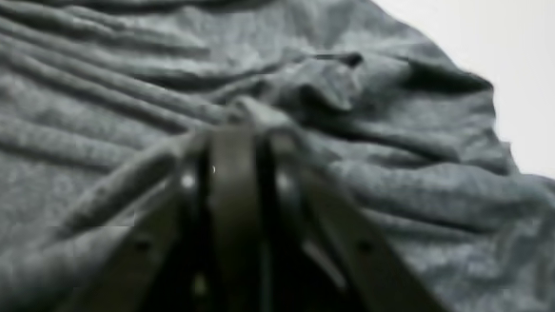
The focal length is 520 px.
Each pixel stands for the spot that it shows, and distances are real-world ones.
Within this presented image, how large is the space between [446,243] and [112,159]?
0.200 metres

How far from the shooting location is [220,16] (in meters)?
0.340

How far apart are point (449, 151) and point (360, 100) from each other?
0.212ft

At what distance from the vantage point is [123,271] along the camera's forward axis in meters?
0.076

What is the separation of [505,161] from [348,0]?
0.145 metres

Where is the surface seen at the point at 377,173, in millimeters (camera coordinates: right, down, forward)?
(58, 11, 308)

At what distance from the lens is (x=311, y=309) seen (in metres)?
0.089

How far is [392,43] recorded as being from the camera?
13.75 inches

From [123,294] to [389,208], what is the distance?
0.253 m

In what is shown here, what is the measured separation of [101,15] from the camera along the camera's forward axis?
31.9 centimetres

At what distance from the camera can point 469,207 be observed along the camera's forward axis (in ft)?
1.044

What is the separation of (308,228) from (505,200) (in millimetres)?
269

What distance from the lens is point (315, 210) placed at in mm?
90

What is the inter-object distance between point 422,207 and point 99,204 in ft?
0.605

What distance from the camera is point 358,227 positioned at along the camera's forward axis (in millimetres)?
86

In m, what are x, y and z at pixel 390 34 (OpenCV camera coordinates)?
(0.074, -0.079, 0.355)

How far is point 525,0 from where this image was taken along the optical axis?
0.391 metres

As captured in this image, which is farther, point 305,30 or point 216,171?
point 305,30

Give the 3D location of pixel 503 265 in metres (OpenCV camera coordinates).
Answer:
(0.134, 0.066, 0.311)

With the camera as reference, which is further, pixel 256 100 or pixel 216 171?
pixel 256 100
